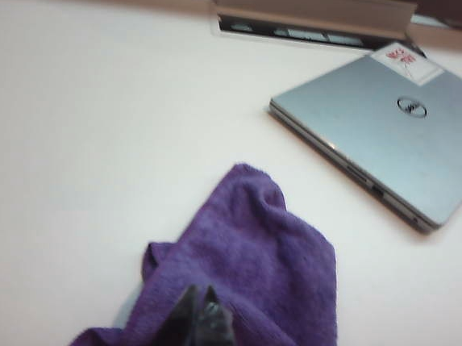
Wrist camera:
Does dragging the silver-grey laptop leftward take it away from the middle of the image?
no

As a shutter curtain closes across the frame starting from the left, which is hidden last, the violet-purple rag or the silver-grey laptop?
the silver-grey laptop

Viewed upside down, would the violet-purple rag look higher in the photo than the silver-grey laptop?
yes

Does `assert z(the silver-grey laptop) <= z(the violet-purple rag)` pass, with z the distance along the camera's optical axis?
no

Would a depth camera at this viewpoint give the violet-purple rag a lesser depth reading than the silver-grey laptop?
yes

